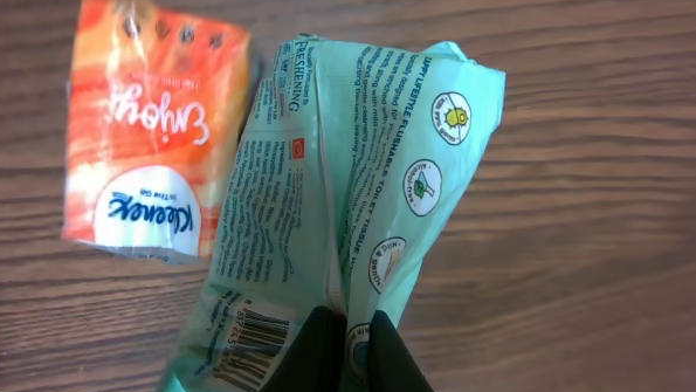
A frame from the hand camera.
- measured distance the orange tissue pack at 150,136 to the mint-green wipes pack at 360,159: 0.07 m
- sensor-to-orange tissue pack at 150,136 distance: 0.11 m
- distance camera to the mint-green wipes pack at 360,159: 0.09 m
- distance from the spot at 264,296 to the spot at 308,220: 0.02 m
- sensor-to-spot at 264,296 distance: 0.10 m
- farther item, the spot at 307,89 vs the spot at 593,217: The spot at 593,217
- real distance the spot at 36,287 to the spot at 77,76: 0.08 m
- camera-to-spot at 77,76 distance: 0.11 m
